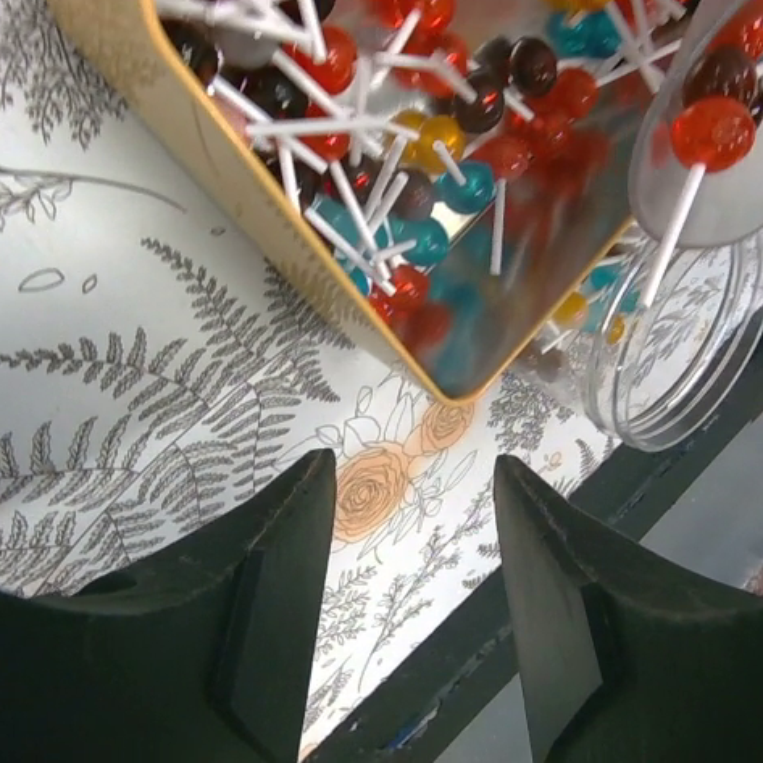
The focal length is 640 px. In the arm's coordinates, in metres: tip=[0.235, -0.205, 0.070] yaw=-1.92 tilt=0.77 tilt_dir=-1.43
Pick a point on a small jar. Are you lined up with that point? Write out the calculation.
Small jar: at (647, 375)
Where the gripper would land if it went straight down: (297, 370)
Gap right in the image ≈ 0.201 m
Gap up in the image ≈ -0.077 m
Image right, in the arm's axes = (cos(yaw), sin(yaw)) = (cos(-1.92), sin(-1.92)) = (-0.342, -0.940)
Image up, in the arm's axes = (-sin(yaw), cos(yaw)) = (0.940, -0.342)
Move = gap right × image right + gap up × image up = 0.201 × (-0.342, -0.940) + (-0.077) × (0.940, -0.342) = (-0.141, -0.163) m
Target = tip + move = (0.235, -0.205) + (-0.141, -0.163) = (0.094, -0.368) m
Length of the move = √((-0.141)² + (-0.163)²) = 0.216 m
Lined up (within 0.02 m)? 0.216 ≥ 0.02, so no
